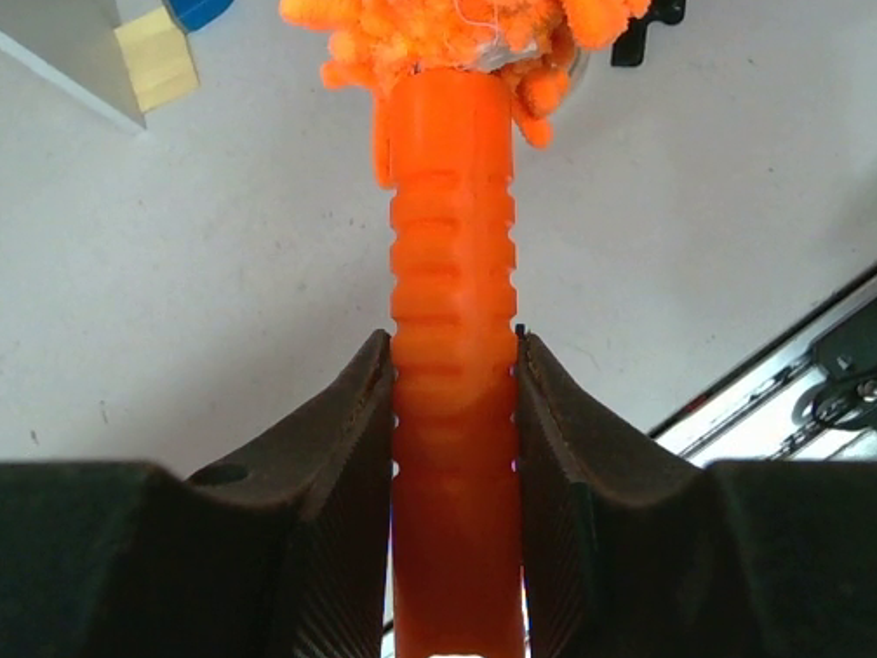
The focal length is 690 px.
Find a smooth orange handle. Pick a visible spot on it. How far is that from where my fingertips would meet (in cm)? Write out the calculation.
Where the fingertips would meet: pixel (455, 347), depth ≈ 14.9 cm
Smooth orange handle: pixel (446, 117), depth ≈ 13.5 cm
Ahead = object depth − fingertip depth = 13.5 − 14.9 = -1.4 cm
Right of the fingertips ≈ -0.2 cm
Down from the fingertips ≈ -4.7 cm
Straight-line distance = √(ahead² + right² + down²) = √((-1.4)² + (-0.2)² + (-4.7)²) = 4.9 cm
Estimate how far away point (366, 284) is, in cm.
44.9
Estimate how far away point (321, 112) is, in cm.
49.0
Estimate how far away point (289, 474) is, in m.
0.074
